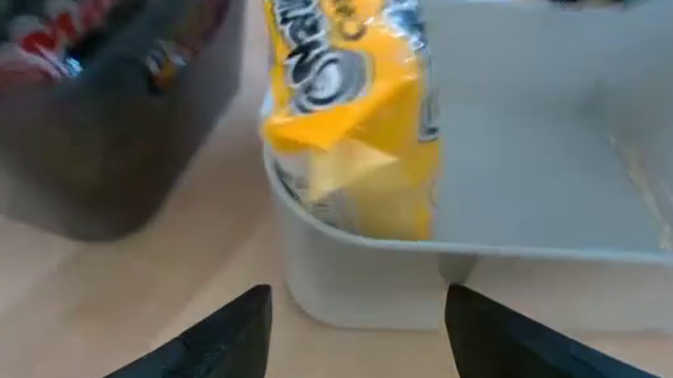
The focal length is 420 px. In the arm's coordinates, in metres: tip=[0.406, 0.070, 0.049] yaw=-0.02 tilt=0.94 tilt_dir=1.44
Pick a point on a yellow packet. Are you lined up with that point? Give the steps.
Yellow packet: at (353, 109)
Going straight down, the gripper lands at: (326, 356)
Error right in the image: about -0.009 m, after correcting for the viewing angle (in raw pixels, the point is right of the landing spot)
Error up in the image: about 0.028 m
Image right, in the arm's axes = (cos(yaw), sin(yaw)) = (cos(-0.02), sin(-0.02)) = (1.000, -0.020)
Image up, in the arm's axes = (-sin(yaw), cos(yaw)) = (0.020, 1.000)
Move = error right * image right + error up * image up = -0.009 * (1.000, -0.020) + 0.028 * (0.020, 1.000) = (-0.008, 0.028) m
Target = tip + move = (0.406, 0.070) + (-0.008, 0.028) = (0.398, 0.098) m
Distance to move = sqrt((-0.008)^2 + 0.028^2) = 0.029 m
Lined up (within 0.02 m)? 0.029 >= 0.02, so no
